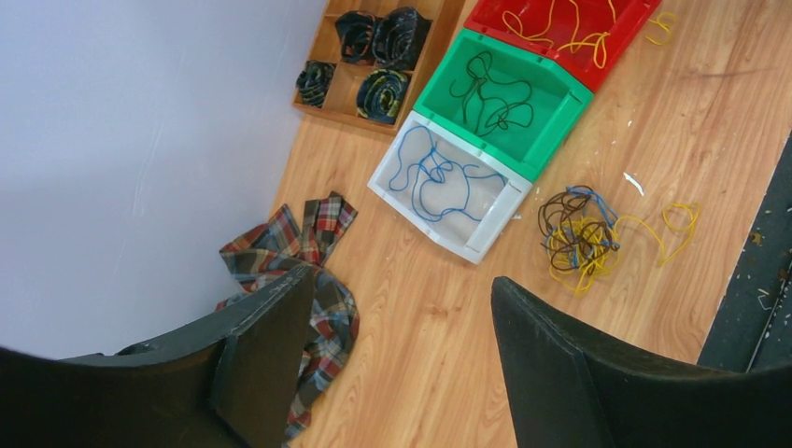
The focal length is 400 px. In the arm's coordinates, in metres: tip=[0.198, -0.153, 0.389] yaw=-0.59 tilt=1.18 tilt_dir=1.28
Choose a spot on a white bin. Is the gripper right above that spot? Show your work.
White bin: at (427, 196)
Going straight down, the gripper lands at: (596, 306)
Offset right in the picture ≈ -0.214 m
Offset up in the picture ≈ 0.156 m
Picture right, in the arm's axes = (cos(yaw), sin(yaw)) = (cos(-0.59), sin(-0.59)) = (0.831, -0.556)
Picture up, in the arm's axes = (-sin(yaw), cos(yaw)) = (0.556, 0.831)
Move = offset right × picture right + offset up × picture up = -0.214 × (0.831, -0.556) + 0.156 × (0.556, 0.831) = (-0.091, 0.249) m
Goal = tip + move = (0.198, -0.153) + (-0.091, 0.249) = (0.107, 0.096) m
Distance to move = √((-0.091)² + 0.249²) = 0.265 m
Lined up (within 0.02 m)? 0.265 ≥ 0.02, so no
